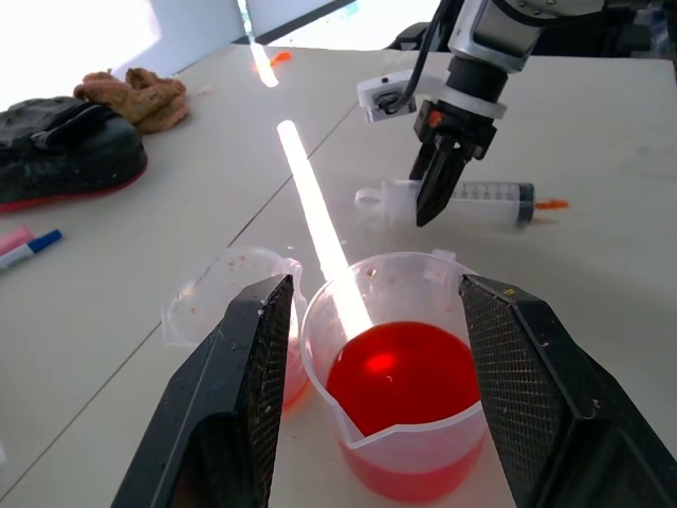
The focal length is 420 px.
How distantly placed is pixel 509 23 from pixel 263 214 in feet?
0.889

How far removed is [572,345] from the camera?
0.066 m

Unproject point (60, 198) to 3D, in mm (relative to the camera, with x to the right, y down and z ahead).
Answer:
(-332, -71, 496)

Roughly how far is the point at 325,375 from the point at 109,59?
867mm

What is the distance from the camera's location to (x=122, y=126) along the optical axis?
510mm

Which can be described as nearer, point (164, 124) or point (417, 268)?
point (417, 268)

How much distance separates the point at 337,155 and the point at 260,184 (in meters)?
0.099

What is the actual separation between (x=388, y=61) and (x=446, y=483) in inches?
25.85

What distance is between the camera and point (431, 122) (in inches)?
12.46

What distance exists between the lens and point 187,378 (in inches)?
2.51

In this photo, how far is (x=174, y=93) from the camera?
0.637m

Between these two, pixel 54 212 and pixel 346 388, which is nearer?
pixel 346 388

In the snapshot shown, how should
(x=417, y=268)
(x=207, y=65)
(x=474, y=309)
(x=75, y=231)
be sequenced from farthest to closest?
(x=207, y=65) → (x=75, y=231) → (x=417, y=268) → (x=474, y=309)

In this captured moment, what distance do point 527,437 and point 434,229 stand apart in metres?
0.317

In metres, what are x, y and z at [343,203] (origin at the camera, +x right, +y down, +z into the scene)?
(0.005, -0.055, 0.425)

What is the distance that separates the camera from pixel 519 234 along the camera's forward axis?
360 mm

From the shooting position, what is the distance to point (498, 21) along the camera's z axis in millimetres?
275

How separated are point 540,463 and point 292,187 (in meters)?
0.418

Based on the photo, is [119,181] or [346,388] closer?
[346,388]

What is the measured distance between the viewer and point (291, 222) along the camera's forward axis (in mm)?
416

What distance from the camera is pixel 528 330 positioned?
0.227 ft

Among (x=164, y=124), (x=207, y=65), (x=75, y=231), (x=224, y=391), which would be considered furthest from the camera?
(x=207, y=65)

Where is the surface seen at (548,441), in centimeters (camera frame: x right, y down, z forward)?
(3.2, 2.8, 6.2)
